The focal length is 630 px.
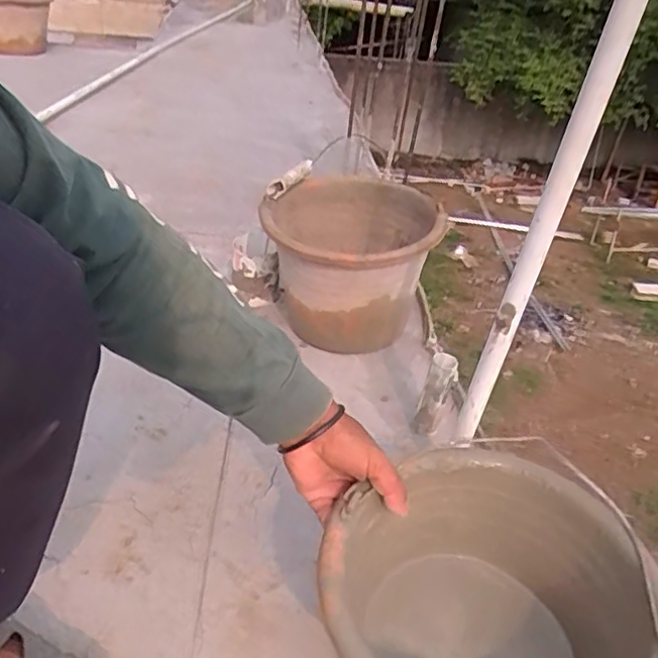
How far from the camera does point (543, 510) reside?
55.4 cm

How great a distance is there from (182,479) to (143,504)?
52mm

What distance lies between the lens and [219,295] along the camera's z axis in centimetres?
45.1

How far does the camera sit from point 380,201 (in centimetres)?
104.3

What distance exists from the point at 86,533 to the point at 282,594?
220 millimetres

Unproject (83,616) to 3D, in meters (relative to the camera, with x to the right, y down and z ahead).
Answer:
(-0.231, 0.270, 0.590)

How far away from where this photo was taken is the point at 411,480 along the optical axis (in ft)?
1.829

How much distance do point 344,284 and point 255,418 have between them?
0.385 metres

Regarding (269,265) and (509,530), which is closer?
(509,530)

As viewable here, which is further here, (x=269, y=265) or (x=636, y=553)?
(x=269, y=265)

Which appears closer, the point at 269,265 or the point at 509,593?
the point at 509,593

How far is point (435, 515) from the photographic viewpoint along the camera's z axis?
579 millimetres

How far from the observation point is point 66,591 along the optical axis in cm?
60.7

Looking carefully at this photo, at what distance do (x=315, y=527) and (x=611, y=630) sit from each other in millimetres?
303

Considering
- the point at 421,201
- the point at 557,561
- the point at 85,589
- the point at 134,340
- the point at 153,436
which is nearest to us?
the point at 134,340

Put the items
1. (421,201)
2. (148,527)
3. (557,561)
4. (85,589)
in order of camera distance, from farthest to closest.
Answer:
(421,201)
(148,527)
(85,589)
(557,561)

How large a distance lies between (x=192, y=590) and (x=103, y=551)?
105 millimetres

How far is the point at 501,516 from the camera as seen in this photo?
1.884 feet

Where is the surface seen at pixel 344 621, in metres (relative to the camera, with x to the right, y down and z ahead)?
(0.011, 0.201, 0.430)

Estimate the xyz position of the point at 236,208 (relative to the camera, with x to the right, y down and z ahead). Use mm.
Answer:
(-200, -261, 1357)

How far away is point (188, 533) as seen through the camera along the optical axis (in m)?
0.675

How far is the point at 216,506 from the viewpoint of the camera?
0.710 metres

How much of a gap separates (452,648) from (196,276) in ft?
1.212
